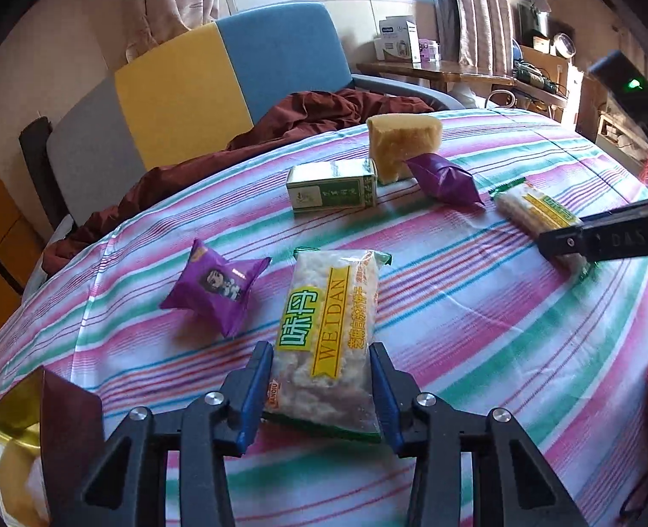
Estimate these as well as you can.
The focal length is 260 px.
| the spot at pixel (376, 154) depth estimate (centimetres) | 20.9 |
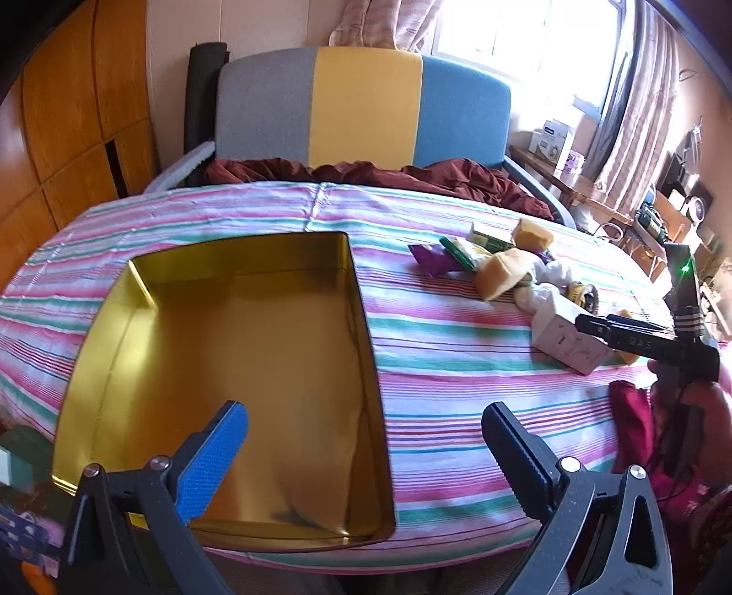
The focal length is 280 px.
| the spot at pixel (171, 269) depth estimate (centimetres) | 28.0 |
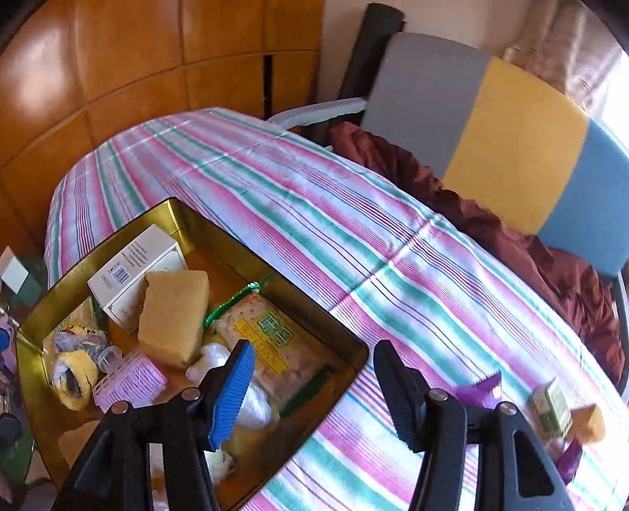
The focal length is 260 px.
| the spot at pixel (354, 445) depth estimate (centimetres) | 15.1 |
